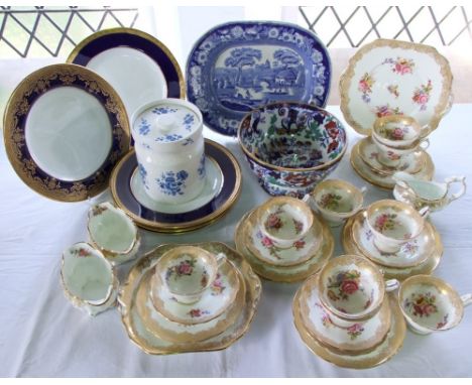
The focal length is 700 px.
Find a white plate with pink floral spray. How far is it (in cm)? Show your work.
Pixel: (395, 85)
Opposite edges: (340, 89), (451, 81)
Size in the image = √((451 − 340)² + (89 − 81)²) = 111 px
True size ≈ 22.1 cm
Distance from the camera = focal length × true size ÷ size in the image = 700 × 22.1 ÷ 111 = 139.4 cm
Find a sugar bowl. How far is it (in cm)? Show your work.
Pixel: (88, 278)
Opposite edges: (73, 245), (103, 310)
Size in the image = √((103 − 73)² + (310 − 245)²) = 72 px
True size ≈ 12.0 cm
Distance from the camera = focal length × true size ÷ size in the image = 700 × 12.0 ÷ 72 = 116.7 cm
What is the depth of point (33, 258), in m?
1.226
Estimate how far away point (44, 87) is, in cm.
122.0
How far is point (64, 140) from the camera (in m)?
1.262
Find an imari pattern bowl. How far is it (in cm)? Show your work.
Pixel: (291, 146)
Opposite edges: (240, 144), (345, 149)
Size in the image = √((345 − 240)² + (149 − 144)²) = 105 px
True size ≈ 20.3 cm
Distance from the camera = focal length × true size ÷ size in the image = 700 × 20.3 ÷ 105 = 135.3 cm
